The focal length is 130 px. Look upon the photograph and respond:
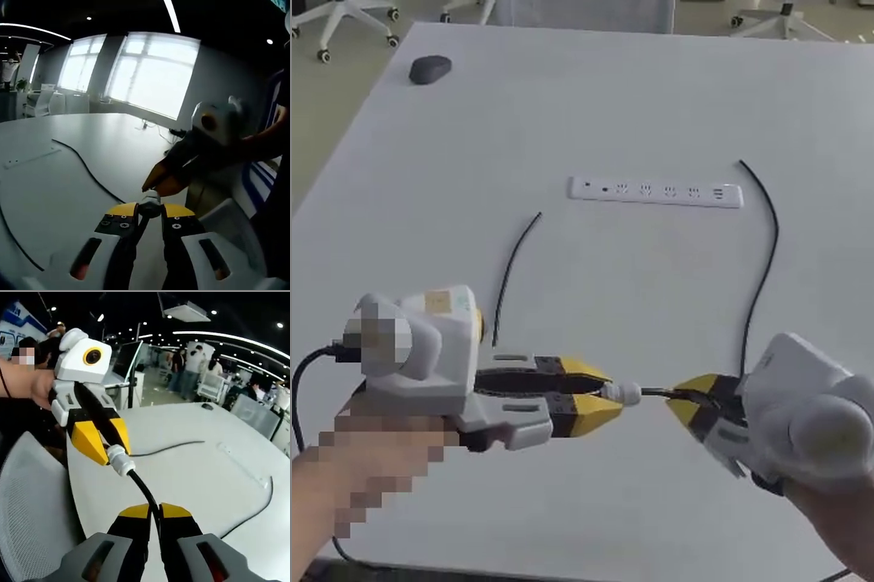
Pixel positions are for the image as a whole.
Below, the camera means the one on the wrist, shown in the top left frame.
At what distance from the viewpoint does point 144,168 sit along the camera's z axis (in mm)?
611

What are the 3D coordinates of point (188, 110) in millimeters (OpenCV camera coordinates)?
(799, -649, 2224)

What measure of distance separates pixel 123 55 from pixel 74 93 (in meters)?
1.903

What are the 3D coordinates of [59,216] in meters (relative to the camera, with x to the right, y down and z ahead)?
(-0.218, 0.179, 0.232)

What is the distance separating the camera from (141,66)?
2.467 m

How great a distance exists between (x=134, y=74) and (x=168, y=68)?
774 millimetres

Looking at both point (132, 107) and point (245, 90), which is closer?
point (245, 90)

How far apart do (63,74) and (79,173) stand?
4.934 meters

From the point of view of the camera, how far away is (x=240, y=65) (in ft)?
5.158

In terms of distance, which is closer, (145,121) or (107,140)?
(107,140)

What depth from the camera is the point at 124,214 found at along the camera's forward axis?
3.58 inches

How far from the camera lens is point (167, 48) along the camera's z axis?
7.072 ft

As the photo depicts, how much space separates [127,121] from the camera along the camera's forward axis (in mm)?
1567

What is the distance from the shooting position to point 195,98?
2119mm

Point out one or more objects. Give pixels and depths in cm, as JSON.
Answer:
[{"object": "gland", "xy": [149, 200], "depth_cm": 11.4}]

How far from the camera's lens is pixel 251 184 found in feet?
4.440

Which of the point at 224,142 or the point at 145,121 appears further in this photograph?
the point at 145,121

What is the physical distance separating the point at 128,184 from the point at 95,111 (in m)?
2.279
